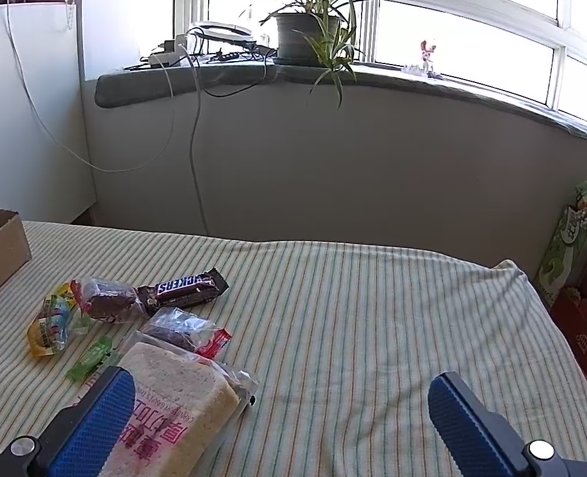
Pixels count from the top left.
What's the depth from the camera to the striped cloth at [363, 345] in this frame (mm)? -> 282 millimetres.
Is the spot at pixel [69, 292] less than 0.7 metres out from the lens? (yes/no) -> Yes.
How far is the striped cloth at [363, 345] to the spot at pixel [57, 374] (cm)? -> 25.9 centimetres.
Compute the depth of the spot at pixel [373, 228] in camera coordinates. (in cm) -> 76.6 centimetres.
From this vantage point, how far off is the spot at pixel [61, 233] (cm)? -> 42.0 centimetres.
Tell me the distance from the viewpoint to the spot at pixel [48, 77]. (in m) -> 0.558 metres.
